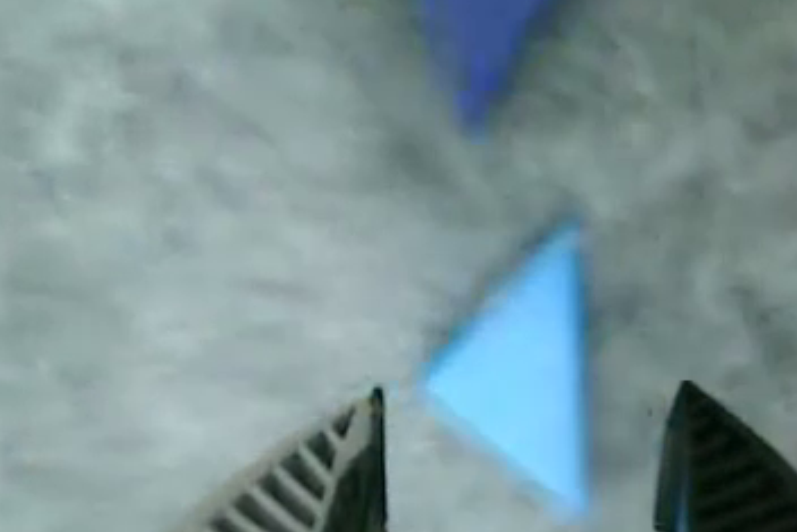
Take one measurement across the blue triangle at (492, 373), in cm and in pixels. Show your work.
Actual size ≈ 2.3 cm
Opposite edges: (426, 376), (582, 370)
Size in pixels = √((582 − 426)² + (376 − 370)²) = 156 px
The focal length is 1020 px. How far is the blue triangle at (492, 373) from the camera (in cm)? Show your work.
Distance = focal length × actual size ÷ size in pixels = 1020 × 2.3 ÷ 156 = 15.0 cm
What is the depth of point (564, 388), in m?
0.150
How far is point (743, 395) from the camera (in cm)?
15.9
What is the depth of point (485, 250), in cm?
15.2
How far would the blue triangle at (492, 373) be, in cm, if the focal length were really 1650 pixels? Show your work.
Distance = focal length × actual size ÷ size in pixels = 1650 × 2.3 ÷ 156 = 24.3 cm
